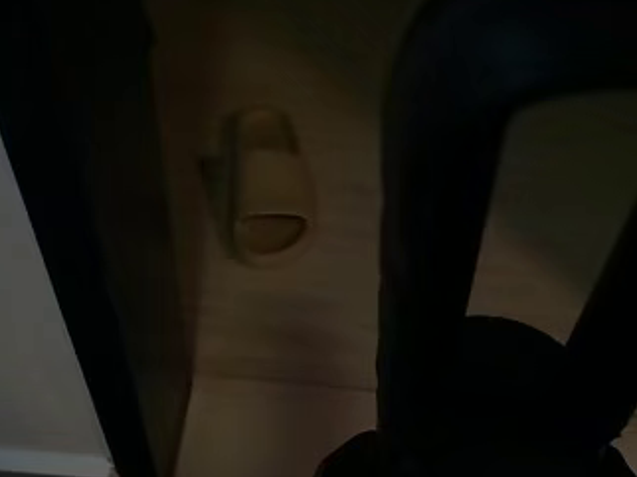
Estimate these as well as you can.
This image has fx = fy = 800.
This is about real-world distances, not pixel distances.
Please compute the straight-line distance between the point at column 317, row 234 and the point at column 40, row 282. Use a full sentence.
In the real scene, the point at column 317, row 234 and the point at column 40, row 282 are separated by 483 mm, point to point.
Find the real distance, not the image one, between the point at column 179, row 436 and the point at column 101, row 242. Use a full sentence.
The direct distance between the point at column 179, row 436 and the point at column 101, row 242 works out to 356 mm.
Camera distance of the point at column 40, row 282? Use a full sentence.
Along the camera's viewing axis, the point at column 40, row 282 is 469 mm out.
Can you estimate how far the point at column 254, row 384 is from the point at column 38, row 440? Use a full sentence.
The Euclidean distance from the point at column 38, row 440 to the point at column 254, row 384 measures 233 mm.
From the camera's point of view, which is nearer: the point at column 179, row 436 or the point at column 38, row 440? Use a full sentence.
Looking at the point at column 179, row 436 and the point at column 38, row 440, the camera sits closer to the point at column 38, row 440.
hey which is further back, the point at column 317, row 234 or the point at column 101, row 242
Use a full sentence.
Of the point at column 317, row 234 and the point at column 101, row 242, the camera is farther from the point at column 317, row 234.
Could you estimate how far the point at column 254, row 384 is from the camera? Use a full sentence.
The estimated depth of the point at column 254, row 384 from the camera is 810 mm.
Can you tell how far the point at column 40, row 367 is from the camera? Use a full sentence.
The point at column 40, row 367 lies at roughly 544 mm from the camera.
